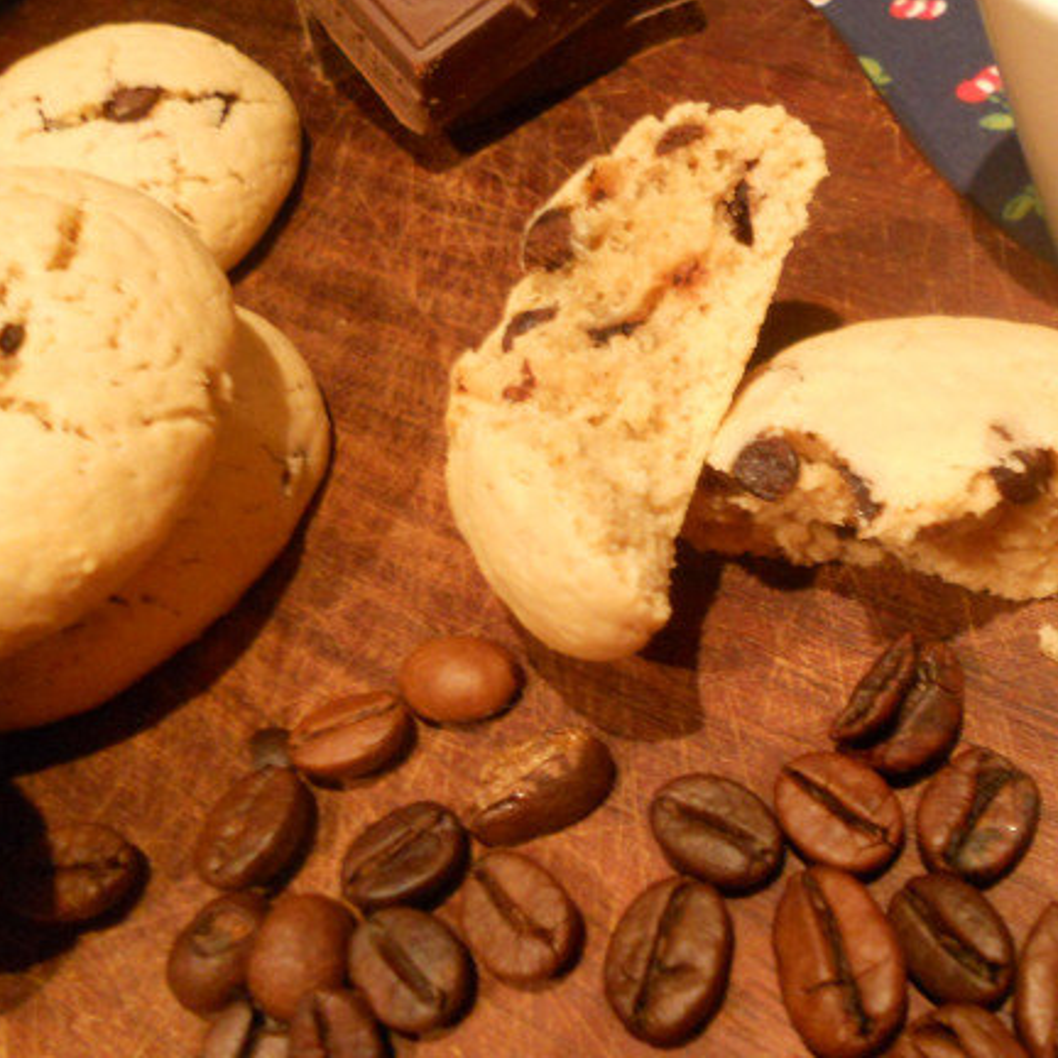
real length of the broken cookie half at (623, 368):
41 millimeters
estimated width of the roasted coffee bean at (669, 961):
8 millimeters
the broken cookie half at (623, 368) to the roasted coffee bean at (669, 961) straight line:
44 millimeters
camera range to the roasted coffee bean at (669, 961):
122 millimeters
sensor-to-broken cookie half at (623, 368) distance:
135 millimeters
